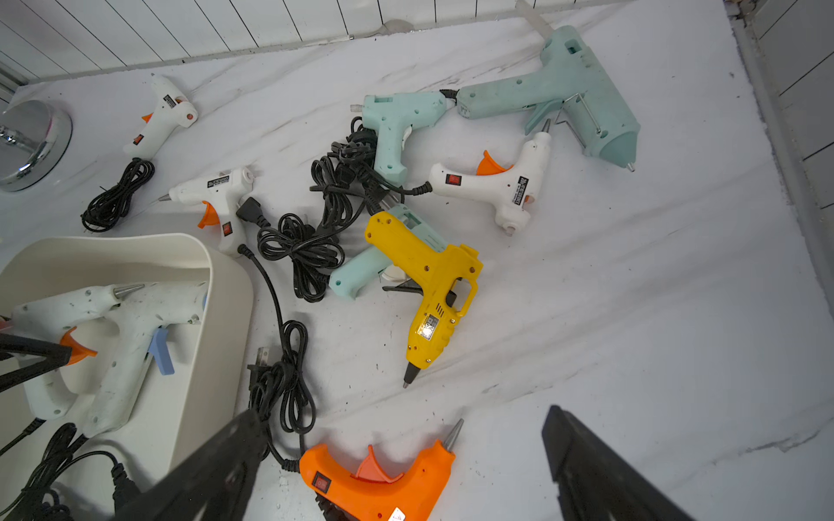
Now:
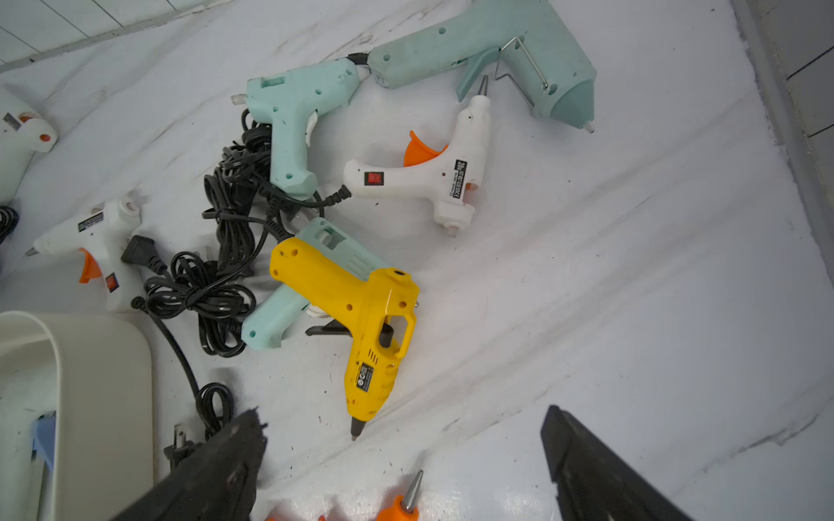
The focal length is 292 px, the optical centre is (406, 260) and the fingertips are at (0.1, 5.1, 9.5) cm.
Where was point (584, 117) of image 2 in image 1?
[627, 159]
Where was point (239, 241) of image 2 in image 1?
[342, 208]
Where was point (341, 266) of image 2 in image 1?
[421, 239]
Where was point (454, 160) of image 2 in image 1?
[518, 176]
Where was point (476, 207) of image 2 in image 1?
[532, 215]
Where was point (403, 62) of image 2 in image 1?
[485, 100]
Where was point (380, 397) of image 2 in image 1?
[438, 348]
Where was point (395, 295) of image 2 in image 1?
[467, 261]
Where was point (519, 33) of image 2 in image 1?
[581, 91]
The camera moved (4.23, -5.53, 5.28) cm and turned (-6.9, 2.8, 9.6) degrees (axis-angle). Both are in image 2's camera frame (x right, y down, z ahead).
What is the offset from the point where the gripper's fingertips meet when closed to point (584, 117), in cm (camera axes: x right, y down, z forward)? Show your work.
Same point in image 1: (627, 159)
Lens distortion: small
Corrected for the turn = (627, 159) rotated by (6.9, -2.8, -9.6) degrees = (594, 86)
Shift in y = 86 - 117 = -31 px
Pixels from centre = 86 - 260 = -174 px
Depth = (focal length * move down - pixels from centre * move ahead) / shift = (292 * (-5.53) - (-174) * 5.28) / (-31) = (-1614.76 - (-918.72)) / (-31) = -696.04 / (-31) = 22.5 cm
Right of the camera ~ 13.8 cm
Down from the camera ~ -10.3 cm
From the fingertips = (right, down, depth) - fingertips = (13.8, -10.3, 22.5) - (0.1, 5.1, 9.5) = (13.7, -15.4, 13.0) cm
Would closing now pinch that exact spot? no
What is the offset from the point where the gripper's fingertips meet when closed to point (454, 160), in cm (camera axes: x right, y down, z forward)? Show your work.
Same point in image 1: (518, 176)
Lens distortion: small
Corrected for the turn = (518, 176) rotated by (6.9, -2.8, -9.6) degrees = (488, 121)
Shift in y = 121 - 160 = -39 px
Pixels from centre = 121 - 260 = -139 px
Depth = (focal length * move down - pixels from centre * move ahead) / shift = (292 * (-5.53) - (-139) * 5.28) / (-39) = (-1614.76 - (-733.92)) / (-39) = -880.84 / (-39) = 22.6 cm
Right of the camera ~ 3.7 cm
Down from the camera ~ -7.2 cm
From the fingertips = (right, down, depth) - fingertips = (3.7, -7.2, 22.6) - (0.1, 5.1, 9.5) = (3.6, -12.3, 13.1) cm
Would closing now pinch that exact spot? no
